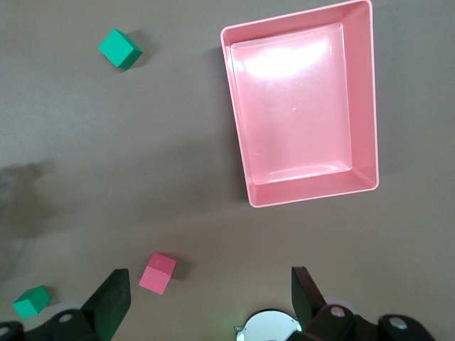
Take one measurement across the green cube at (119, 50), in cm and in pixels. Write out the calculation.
True span ≈ 5.4 cm
Edge pixels: (110, 60), (129, 39)
Span in pixels = √((129 − 110)² + (60 − 39)²) = 28 px
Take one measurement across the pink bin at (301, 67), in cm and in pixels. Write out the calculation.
True span ≈ 32.3 cm
Edge pixels: (295, 14), (325, 196)
Span in pixels = √((325 − 295)² + (196 − 14)²) = 184 px
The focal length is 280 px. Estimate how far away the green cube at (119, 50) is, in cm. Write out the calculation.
Depth = focal length × true span ÷ span in pixels = 280 × 5.4 ÷ 28 = 54.0 cm
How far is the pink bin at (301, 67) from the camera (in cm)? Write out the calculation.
Depth = focal length × true span ÷ span in pixels = 280 × 32.3 ÷ 184 = 49.2 cm
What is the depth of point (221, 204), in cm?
63.8
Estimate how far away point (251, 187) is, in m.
0.56
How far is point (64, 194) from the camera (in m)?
0.65
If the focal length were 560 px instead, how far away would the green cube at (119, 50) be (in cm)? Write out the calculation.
Depth = focal length × true span ÷ span in pixels = 560 × 5.4 ÷ 28 = 108.0 cm
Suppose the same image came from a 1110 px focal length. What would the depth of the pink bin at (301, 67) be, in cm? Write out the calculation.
Depth = focal length × true span ÷ span in pixels = 1110 × 32.3 ÷ 184 = 194.9 cm
